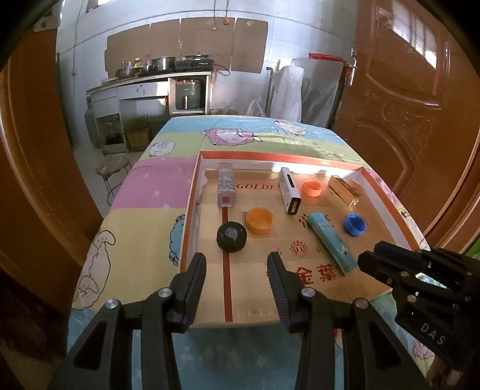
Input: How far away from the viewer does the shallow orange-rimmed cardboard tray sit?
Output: 19.6cm
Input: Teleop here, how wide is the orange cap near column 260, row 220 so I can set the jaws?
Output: 3.2cm
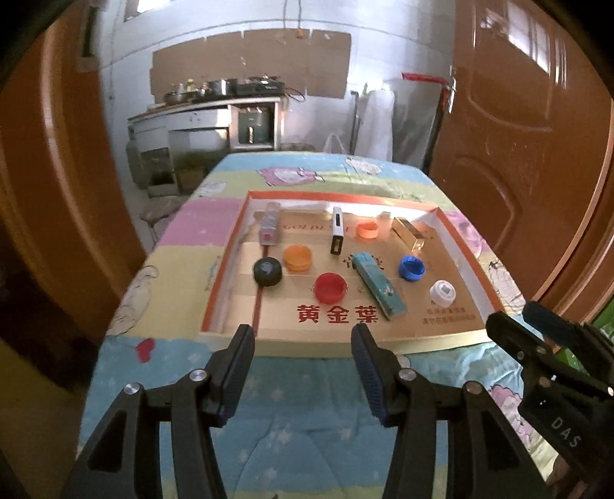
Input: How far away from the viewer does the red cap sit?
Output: 22.6cm
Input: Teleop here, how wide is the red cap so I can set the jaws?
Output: 3.1cm
